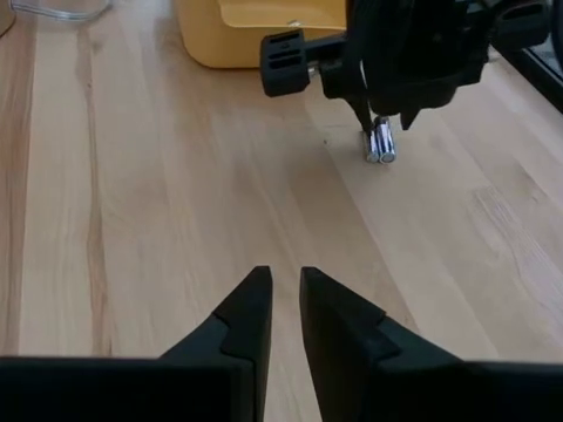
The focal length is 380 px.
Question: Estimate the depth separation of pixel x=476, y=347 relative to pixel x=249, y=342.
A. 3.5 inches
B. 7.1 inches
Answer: B.

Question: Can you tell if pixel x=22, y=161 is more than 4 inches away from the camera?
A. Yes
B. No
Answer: A.

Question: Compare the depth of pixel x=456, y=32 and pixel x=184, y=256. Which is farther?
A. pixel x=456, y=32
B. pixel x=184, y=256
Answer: B.

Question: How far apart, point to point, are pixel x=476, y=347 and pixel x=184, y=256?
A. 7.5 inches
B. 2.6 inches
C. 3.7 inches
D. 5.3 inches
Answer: A.

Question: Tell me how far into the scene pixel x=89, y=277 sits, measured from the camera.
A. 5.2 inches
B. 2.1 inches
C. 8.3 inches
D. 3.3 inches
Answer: C.

